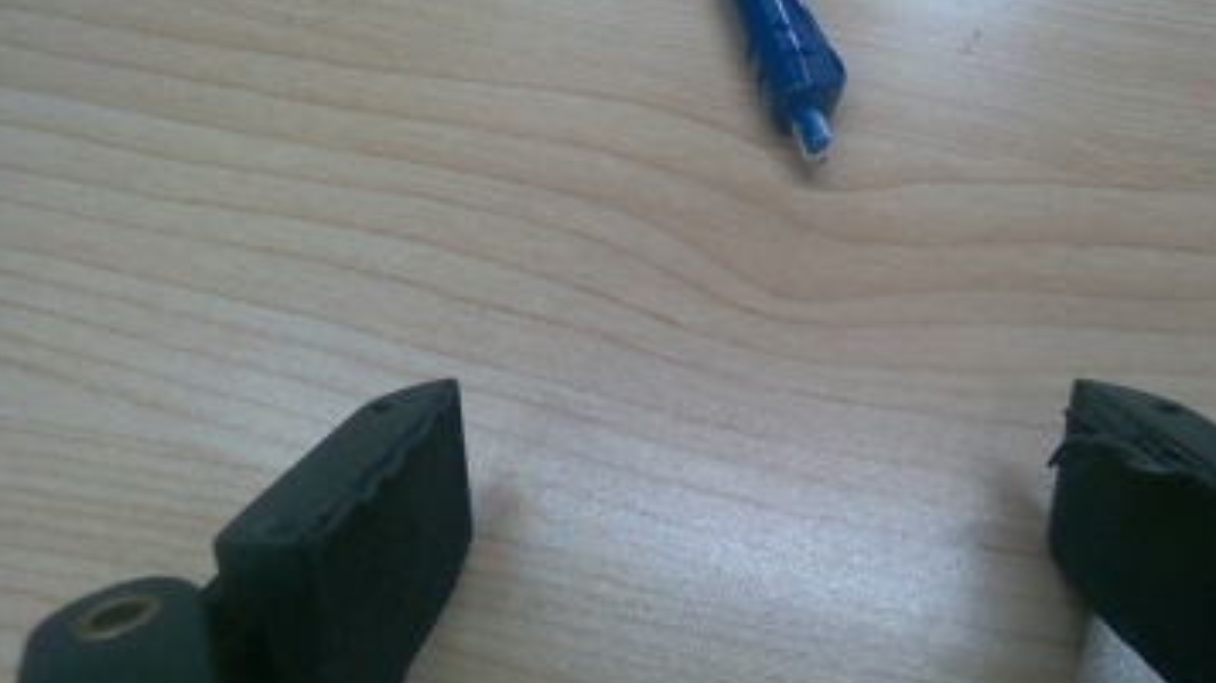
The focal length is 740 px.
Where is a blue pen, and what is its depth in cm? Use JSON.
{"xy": [794, 59], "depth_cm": 13.3}
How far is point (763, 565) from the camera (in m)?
0.100
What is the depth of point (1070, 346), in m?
0.116
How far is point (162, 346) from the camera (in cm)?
11.7
